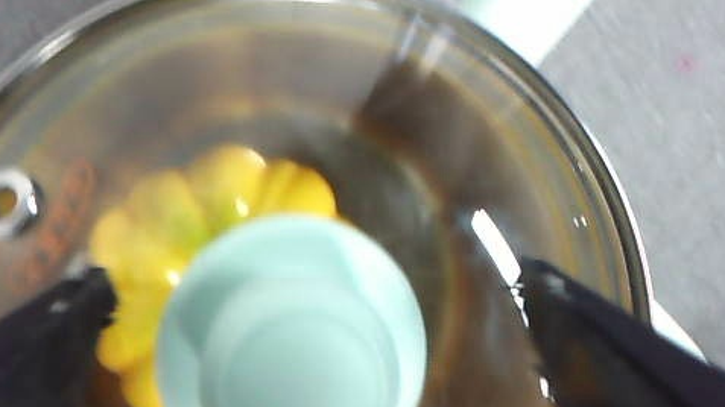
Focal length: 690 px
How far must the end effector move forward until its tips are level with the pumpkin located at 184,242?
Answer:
2.7cm
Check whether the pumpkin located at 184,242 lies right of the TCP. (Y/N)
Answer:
N
